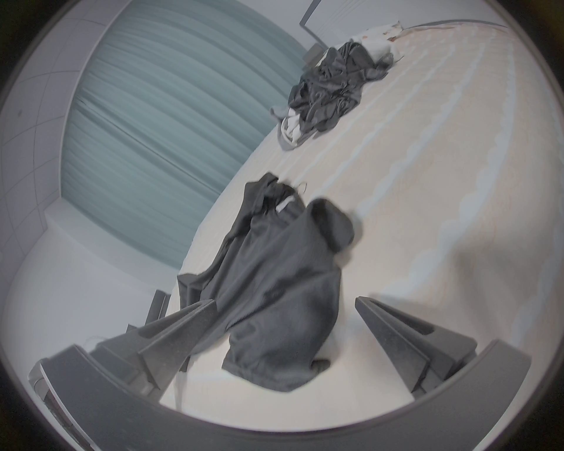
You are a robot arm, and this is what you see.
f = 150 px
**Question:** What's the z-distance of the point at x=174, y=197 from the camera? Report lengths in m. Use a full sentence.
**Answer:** Seen from the camera, the point at x=174, y=197 lies at a depth of 1.54 m.

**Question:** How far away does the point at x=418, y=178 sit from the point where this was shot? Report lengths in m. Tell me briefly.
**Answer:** The point at x=418, y=178 is at a depth of 0.10 m.

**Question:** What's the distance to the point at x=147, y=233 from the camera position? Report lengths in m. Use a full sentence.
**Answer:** From the look of it, the point at x=147, y=233 is 1.73 m from the camera.

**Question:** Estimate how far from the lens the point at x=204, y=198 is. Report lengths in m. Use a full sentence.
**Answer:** The estimated depth of the point at x=204, y=198 from the camera is 1.62 m.

